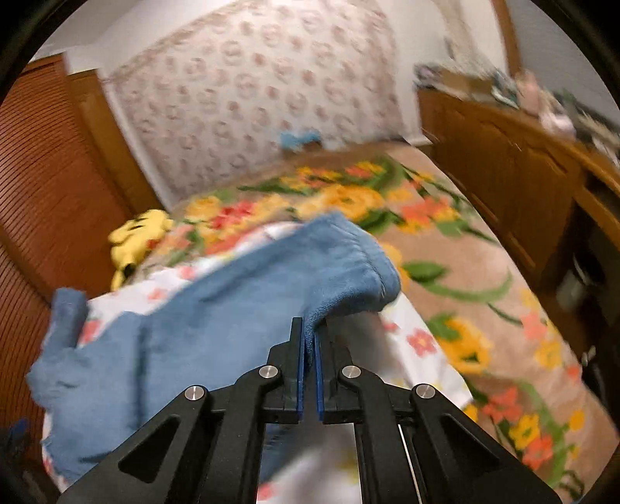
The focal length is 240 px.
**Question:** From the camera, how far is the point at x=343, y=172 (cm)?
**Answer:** Its depth is about 98 cm.

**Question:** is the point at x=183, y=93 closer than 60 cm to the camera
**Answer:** No

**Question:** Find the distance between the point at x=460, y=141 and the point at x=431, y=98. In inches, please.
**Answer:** roughly 17 in

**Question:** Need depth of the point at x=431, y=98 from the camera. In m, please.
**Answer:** Looks like 1.19 m.

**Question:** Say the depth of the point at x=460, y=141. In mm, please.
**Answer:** Estimated at 1097 mm.

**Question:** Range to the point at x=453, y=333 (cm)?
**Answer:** It's about 37 cm away.

